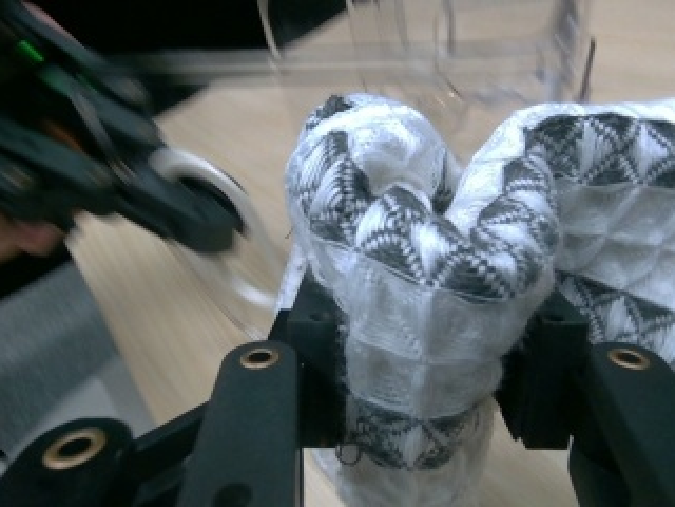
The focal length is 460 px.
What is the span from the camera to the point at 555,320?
2.75 inches

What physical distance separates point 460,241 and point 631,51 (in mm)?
374

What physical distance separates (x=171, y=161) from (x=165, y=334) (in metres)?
0.131

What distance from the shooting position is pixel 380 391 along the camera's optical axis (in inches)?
2.82

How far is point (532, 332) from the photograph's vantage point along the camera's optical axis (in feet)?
0.232

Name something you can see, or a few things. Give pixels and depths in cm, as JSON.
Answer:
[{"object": "cloth", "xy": [456, 263], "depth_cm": 5.9}]

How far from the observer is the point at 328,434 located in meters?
0.078

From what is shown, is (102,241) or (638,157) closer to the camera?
(638,157)

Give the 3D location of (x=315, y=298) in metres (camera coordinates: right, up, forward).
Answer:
(-0.004, -0.008, 0.079)

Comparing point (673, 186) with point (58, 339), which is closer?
point (673, 186)

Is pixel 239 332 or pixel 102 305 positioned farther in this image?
pixel 102 305

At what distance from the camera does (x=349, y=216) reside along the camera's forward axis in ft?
0.220

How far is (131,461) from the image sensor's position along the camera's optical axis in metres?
0.063

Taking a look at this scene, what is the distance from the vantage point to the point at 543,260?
6.1 centimetres

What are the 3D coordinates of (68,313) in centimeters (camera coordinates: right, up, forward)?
(-77.1, -17.3, 138.2)

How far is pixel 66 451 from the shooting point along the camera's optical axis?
61 mm

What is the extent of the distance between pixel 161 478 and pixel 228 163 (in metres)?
0.343

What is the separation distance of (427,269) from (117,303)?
0.283 m
